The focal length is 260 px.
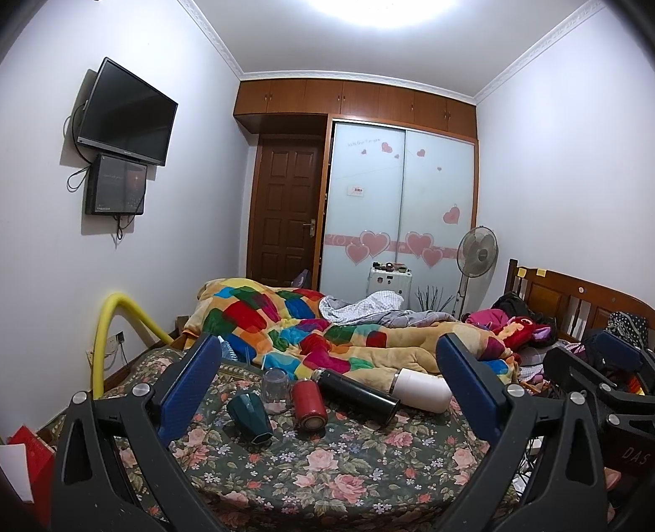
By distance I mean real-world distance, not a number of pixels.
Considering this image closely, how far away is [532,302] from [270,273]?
2724 millimetres

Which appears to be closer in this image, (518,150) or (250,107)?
(518,150)

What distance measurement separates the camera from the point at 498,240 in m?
1.84

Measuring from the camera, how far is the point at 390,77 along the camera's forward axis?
204.7cm

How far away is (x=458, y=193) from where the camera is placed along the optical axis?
225.2 centimetres

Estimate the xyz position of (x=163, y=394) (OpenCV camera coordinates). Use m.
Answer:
(-0.057, 0.044, 0.067)

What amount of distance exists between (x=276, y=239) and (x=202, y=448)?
2789 millimetres

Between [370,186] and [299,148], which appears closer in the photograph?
[370,186]

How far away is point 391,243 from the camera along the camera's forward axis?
2372 mm

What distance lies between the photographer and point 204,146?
1847 mm

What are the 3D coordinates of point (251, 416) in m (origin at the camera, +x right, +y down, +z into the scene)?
(-0.135, 0.269, 0.390)

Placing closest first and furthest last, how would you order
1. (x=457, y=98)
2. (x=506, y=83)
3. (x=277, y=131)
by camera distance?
(x=506, y=83) < (x=457, y=98) < (x=277, y=131)

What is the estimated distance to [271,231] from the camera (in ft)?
9.90

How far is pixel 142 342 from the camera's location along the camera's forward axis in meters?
1.31

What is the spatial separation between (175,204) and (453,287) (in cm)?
257.2

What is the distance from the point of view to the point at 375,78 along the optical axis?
2.07 metres

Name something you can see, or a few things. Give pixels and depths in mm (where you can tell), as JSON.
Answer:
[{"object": "black flask", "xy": [356, 394], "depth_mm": 487}, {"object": "wooden headboard", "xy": [580, 298]}, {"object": "floral bedspread", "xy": [328, 474], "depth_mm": 329}, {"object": "fan", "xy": [477, 252], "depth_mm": 1800}, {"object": "clear glass cup", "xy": [275, 384]}, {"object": "dark green faceted cup", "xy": [249, 417], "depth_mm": 387}]

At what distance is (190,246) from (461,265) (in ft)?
7.21
